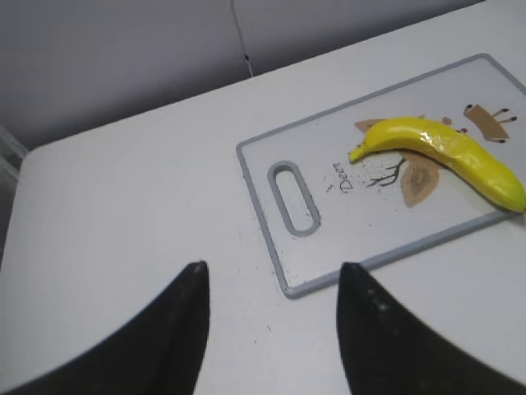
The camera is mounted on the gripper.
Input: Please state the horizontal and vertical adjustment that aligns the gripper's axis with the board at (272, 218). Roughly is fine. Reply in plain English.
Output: Shift 1 centimeter to the right and 13 centimeters down.
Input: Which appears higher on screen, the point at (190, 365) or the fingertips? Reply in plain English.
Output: The fingertips are higher in the frame.
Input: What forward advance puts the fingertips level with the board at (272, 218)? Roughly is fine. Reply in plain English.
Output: The board at (272, 218): 32 centimeters.
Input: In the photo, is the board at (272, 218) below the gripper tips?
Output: No.
